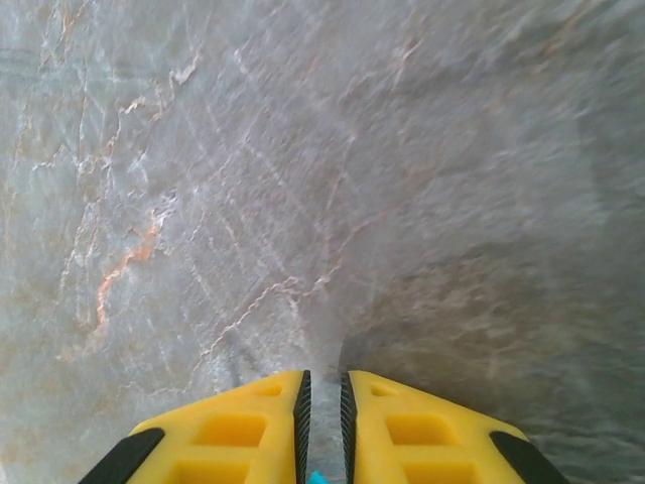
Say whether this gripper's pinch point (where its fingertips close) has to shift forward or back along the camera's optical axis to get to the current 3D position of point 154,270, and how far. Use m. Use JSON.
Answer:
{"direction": "forward", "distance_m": 0.049}

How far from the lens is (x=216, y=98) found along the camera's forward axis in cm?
10.2

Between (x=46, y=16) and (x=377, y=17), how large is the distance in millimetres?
152

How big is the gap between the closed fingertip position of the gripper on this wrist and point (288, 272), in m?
0.029

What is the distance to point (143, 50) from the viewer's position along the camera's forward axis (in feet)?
0.387

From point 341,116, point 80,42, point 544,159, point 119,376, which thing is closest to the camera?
point 544,159

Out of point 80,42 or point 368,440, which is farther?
point 80,42

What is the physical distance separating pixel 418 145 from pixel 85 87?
137 millimetres

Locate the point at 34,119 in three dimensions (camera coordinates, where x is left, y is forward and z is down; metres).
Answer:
(0.137, 0.184, -0.056)

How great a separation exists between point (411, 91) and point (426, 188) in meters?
0.017

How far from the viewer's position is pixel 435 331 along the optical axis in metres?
0.077

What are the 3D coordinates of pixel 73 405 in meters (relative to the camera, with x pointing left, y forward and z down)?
(0.159, 0.245, 0.105)

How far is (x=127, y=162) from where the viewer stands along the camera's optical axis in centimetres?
13.8

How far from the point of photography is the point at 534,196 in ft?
0.202

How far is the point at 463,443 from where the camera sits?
6.0 centimetres

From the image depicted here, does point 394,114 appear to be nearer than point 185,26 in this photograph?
Yes

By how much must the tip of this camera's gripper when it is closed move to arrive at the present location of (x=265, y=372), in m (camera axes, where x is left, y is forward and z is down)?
(0.018, 0.021, 0.004)

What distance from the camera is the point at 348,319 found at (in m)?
0.090

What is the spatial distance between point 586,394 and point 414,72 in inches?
2.39

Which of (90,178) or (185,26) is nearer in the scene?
(185,26)

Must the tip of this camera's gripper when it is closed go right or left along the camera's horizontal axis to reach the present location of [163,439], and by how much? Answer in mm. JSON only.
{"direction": "left", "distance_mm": 25}

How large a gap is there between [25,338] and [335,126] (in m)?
0.315

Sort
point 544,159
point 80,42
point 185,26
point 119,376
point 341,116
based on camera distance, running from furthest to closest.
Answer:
point 119,376
point 80,42
point 185,26
point 341,116
point 544,159

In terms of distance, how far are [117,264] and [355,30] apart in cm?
13.5

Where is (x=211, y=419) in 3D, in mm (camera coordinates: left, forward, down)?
(20, 68, 32)

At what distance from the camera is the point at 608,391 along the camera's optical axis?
2.39 inches

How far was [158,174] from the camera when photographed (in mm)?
127
